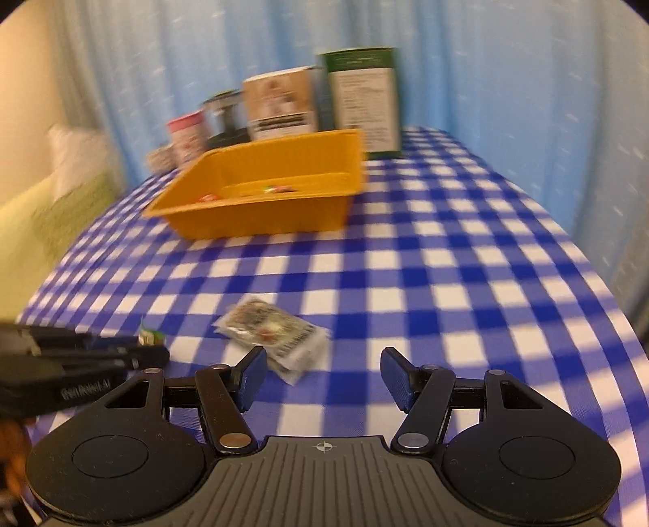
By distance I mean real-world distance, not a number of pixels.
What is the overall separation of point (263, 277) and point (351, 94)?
34.7cm

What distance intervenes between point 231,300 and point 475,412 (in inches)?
8.80

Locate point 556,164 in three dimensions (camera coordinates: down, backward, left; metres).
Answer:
(-0.333, -0.632, -0.668)

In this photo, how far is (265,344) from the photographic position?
0.669 feet

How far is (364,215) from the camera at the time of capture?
0.359m

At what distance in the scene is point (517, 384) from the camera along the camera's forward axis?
2.91 inches

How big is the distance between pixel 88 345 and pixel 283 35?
924mm

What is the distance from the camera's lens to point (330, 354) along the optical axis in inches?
8.44

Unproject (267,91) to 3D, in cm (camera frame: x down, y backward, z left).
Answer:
(-37.1, -50.5, 10.8)

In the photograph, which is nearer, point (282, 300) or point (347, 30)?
point (282, 300)

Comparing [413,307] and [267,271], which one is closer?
[413,307]

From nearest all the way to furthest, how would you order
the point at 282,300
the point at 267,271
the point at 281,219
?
the point at 282,300 < the point at 267,271 < the point at 281,219

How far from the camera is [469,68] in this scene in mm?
565

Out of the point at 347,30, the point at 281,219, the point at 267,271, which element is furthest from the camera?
the point at 347,30

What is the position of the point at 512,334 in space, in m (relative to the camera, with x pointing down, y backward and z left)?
(0.041, -0.198, -0.144)

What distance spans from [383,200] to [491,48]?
59.6 cm

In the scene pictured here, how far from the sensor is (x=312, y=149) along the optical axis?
1.440ft

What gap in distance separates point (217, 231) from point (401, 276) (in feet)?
0.747

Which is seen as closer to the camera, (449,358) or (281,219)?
(449,358)

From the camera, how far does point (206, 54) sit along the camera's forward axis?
72.9 centimetres

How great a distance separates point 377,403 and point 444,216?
246mm

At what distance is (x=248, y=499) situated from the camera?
4.1 cm

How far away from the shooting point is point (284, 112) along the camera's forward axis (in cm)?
52.9
